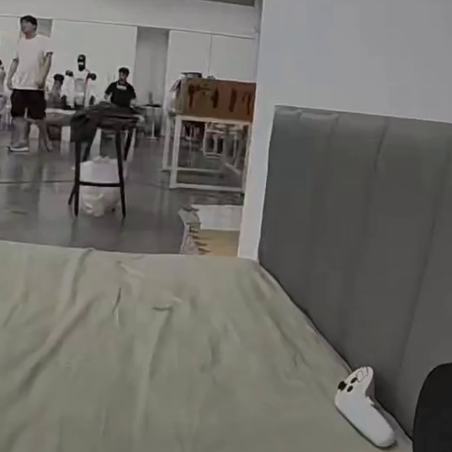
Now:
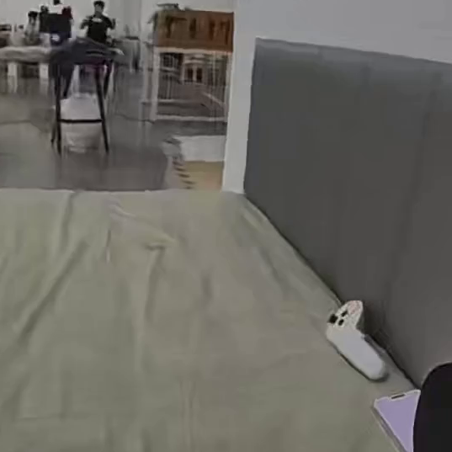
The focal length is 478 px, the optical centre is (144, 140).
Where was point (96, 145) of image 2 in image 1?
[113, 208]
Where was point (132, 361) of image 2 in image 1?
[132, 418]
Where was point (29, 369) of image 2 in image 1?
[26, 417]
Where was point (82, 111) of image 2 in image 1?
[102, 174]
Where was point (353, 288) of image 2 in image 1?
[363, 354]
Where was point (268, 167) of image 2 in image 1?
[283, 234]
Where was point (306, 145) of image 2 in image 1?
[321, 210]
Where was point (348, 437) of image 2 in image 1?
out of view
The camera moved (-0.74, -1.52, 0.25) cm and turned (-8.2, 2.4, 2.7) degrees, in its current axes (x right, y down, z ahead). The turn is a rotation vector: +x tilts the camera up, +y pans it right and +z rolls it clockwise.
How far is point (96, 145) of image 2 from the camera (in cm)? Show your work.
Match in image 1: (113, 208)
Lens distortion: small
Corrected for the turn = (113, 208) rotated by (8.2, -2.4, -2.7) degrees = (95, 141)
Parallax in y = 141 - 145 = -4 px, too small to triangulate
Depth by eye ≈ 333.0 cm
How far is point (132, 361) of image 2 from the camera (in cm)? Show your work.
Match in image 1: (132, 418)
Lens distortion: too large to triangulate
Depth by eye ≈ 53.7 cm
